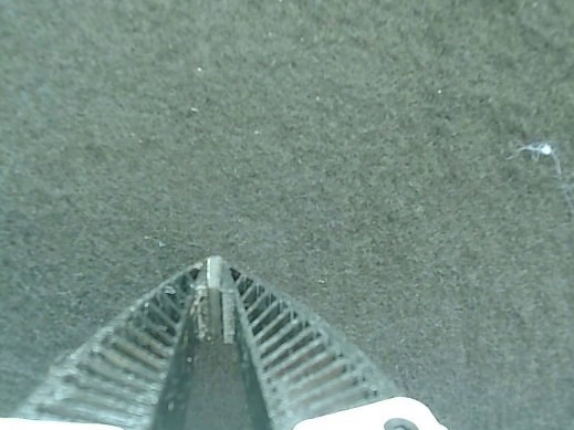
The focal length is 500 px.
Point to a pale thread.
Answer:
(546, 149)

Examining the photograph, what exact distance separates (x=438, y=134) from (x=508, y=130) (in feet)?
0.07

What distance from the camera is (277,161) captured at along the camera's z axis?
16.2 cm

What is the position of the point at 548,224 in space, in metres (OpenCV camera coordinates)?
(0.085, 0.003, 0.170)

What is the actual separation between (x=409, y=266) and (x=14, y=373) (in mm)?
132

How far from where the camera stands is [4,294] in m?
0.16

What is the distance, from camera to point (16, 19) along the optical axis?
15.6 cm

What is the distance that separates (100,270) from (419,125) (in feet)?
0.37

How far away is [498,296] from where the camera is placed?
170 millimetres

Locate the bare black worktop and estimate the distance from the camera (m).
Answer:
[253,92], 0.160 m

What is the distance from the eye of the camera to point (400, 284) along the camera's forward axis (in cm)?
16.7

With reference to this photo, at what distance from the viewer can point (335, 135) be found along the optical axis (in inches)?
6.42

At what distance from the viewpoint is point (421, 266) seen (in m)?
0.17

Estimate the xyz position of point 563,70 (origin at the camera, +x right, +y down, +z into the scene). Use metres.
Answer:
(0.090, -0.047, 0.168)

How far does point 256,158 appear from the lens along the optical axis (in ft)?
0.53
